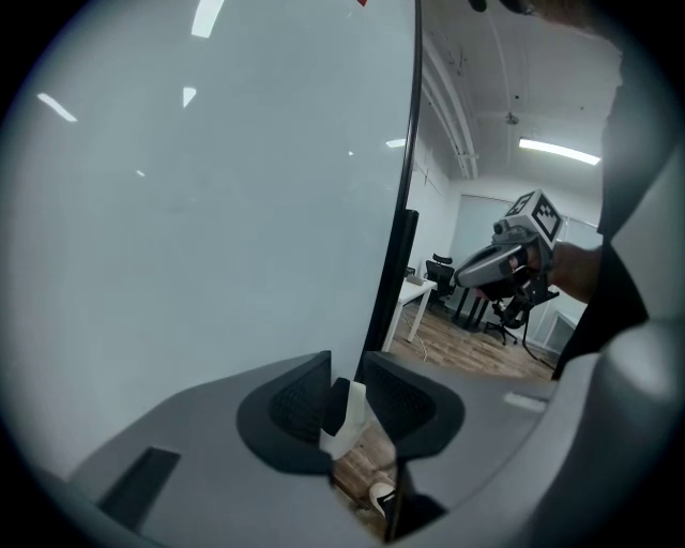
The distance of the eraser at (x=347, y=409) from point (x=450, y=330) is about 2.715 m.
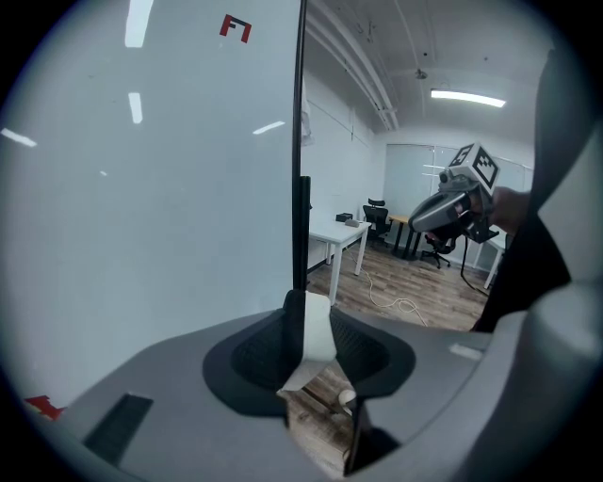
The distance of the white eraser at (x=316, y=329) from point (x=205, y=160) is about 0.208 m.
